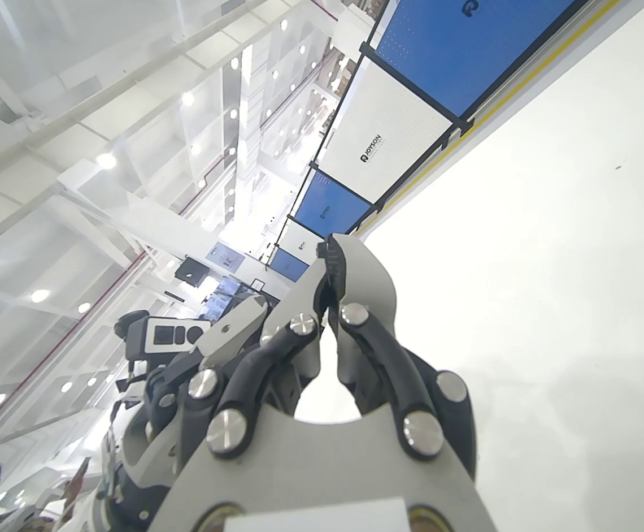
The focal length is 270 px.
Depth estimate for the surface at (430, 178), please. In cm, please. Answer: About 217.0cm.
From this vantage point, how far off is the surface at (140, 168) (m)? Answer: About 5.945m.
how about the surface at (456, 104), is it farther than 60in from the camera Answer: Yes.
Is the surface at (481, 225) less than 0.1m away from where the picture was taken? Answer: No.
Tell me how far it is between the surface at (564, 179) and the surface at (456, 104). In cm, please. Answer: About 228.6cm.
